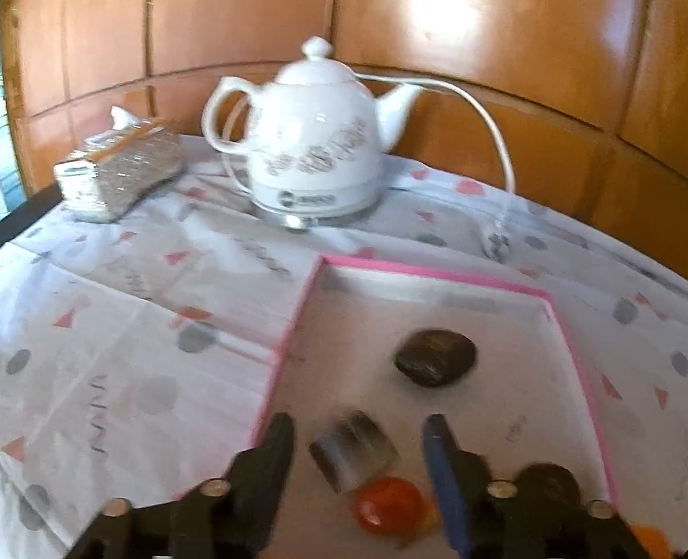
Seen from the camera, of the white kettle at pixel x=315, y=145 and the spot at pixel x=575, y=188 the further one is the spot at pixel x=575, y=188.
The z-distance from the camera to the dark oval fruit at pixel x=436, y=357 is 0.183 meters.
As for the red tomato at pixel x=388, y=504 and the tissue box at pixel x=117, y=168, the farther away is the tissue box.
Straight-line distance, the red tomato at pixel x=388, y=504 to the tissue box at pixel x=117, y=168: 0.450 meters.
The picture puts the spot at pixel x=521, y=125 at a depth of 0.365 meters.
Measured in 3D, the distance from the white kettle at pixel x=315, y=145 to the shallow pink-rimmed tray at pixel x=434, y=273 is 0.157 meters.
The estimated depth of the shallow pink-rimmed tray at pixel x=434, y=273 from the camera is 0.249 meters.
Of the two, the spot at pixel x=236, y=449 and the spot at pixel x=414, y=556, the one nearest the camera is the spot at pixel x=414, y=556.
